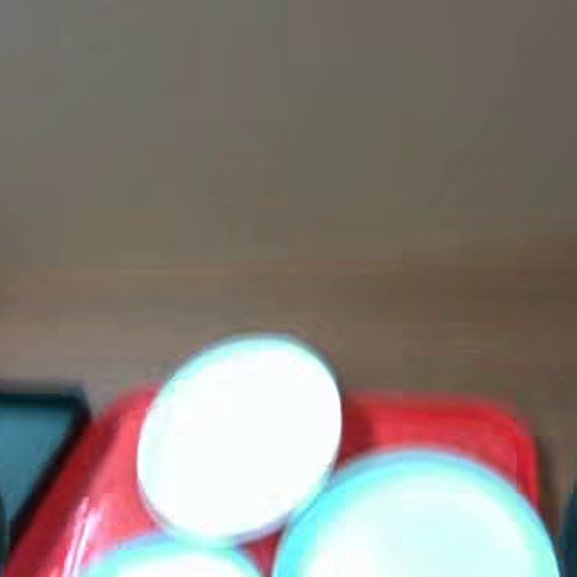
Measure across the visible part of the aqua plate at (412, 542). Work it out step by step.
Real span: about 17.9 cm
Opposite edges: (285, 536), (549, 536)
Apparent span = 549 - 285 = 264 px
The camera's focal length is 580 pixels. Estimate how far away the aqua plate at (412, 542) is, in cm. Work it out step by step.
Distance = focal length * real span / apparent span = 580 * 17.9 / 264 = 39.3 cm
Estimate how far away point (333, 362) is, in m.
0.580
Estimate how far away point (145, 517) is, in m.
0.495
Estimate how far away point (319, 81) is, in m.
0.578
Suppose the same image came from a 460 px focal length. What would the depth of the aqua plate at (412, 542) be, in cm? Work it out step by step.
Distance = focal length * real span / apparent span = 460 * 17.9 / 264 = 31.2 cm
